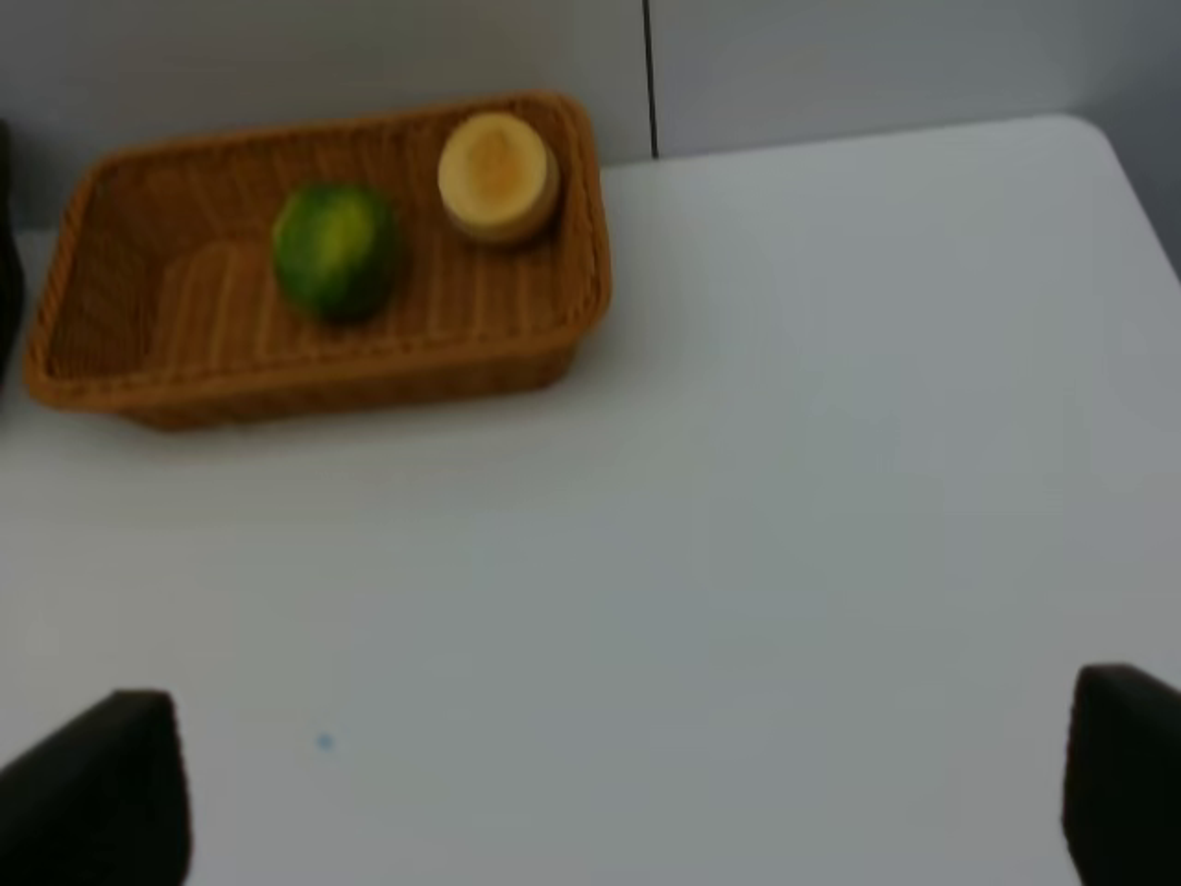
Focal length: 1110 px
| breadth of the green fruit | 7 centimeters |
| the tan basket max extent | 29 centimeters |
